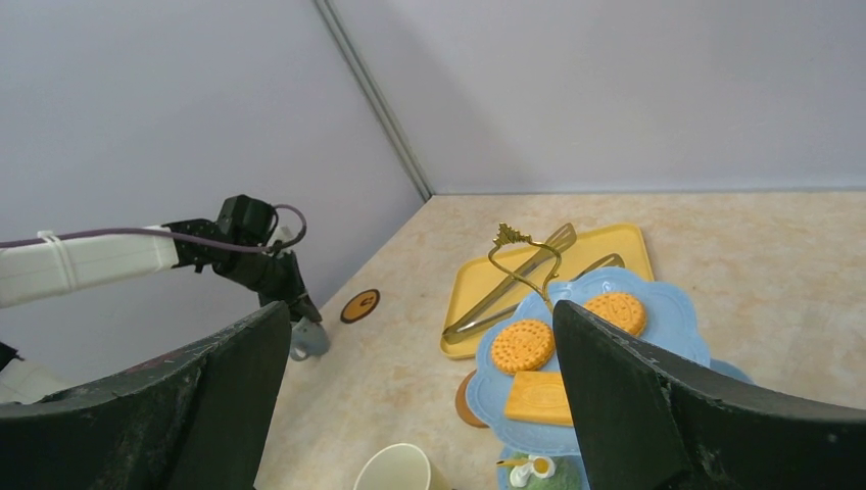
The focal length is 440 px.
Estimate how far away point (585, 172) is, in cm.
83.1
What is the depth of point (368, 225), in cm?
106.9
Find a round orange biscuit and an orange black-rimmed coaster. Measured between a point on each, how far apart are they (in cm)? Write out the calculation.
Round orange biscuit: at (521, 349), depth ≈ 31.7 cm
Orange black-rimmed coaster: at (362, 303), depth ≈ 87.4 cm
Gap across the image ≈ 20.7 cm
Depth gap = 87.4 - 31.7 = 55.7 cm
Straight-line distance = sqrt(gap across the image^2 + depth gap^2) = sqrt(20.7^2 + 55.7^2) = 59.4 cm
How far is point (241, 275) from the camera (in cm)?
62.0
